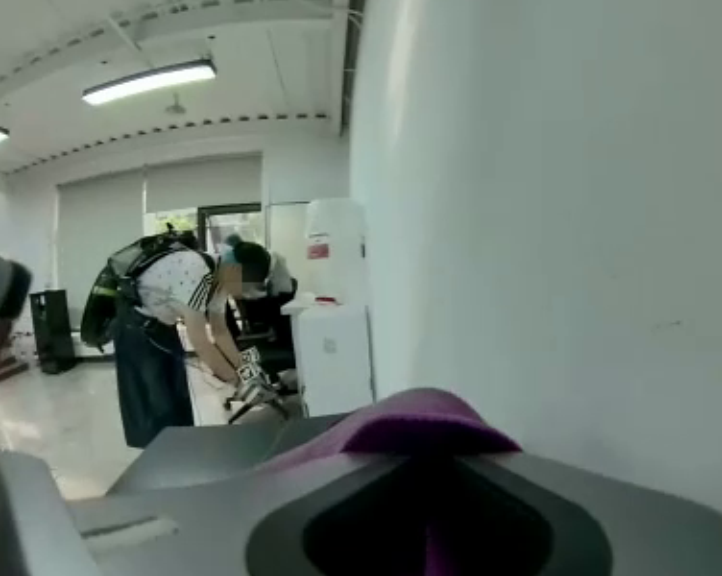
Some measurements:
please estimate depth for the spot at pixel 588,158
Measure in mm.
101 millimeters.

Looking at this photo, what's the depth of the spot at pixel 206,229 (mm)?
4168 millimeters.

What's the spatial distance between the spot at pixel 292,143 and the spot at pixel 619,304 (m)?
4.289 meters.

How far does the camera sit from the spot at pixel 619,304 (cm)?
9.2 centimeters.

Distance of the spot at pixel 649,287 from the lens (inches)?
3.0 inches.

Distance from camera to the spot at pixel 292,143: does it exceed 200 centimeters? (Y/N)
Y.

